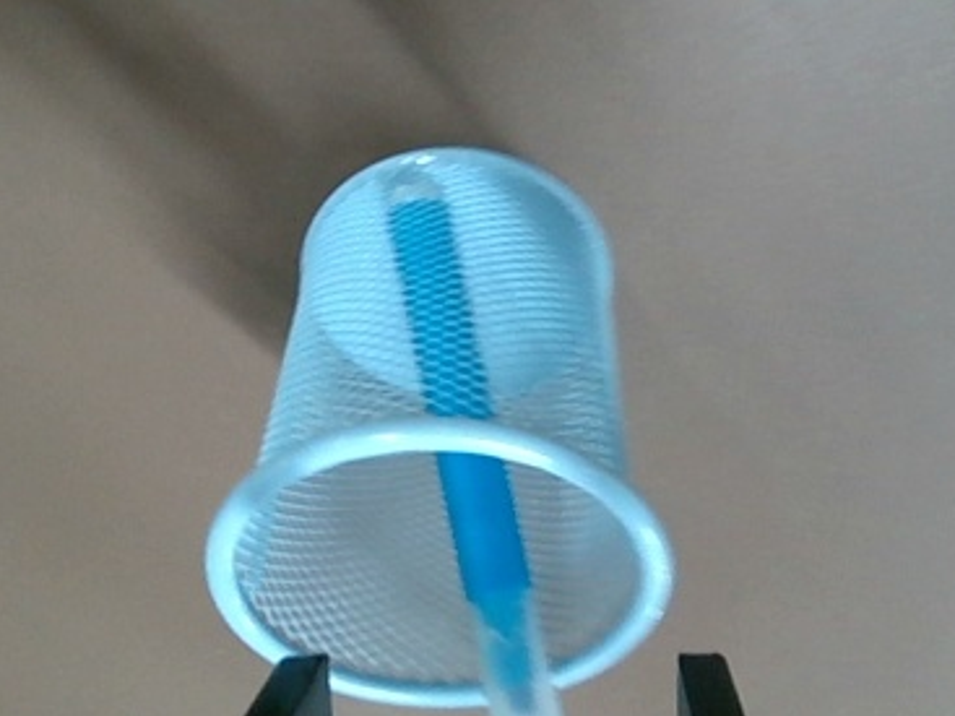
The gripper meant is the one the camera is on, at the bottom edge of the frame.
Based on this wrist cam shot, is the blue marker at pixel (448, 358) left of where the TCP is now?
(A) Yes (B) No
A

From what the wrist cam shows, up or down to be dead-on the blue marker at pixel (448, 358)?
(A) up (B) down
A

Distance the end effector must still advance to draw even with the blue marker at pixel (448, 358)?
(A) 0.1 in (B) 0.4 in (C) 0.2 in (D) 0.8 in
D

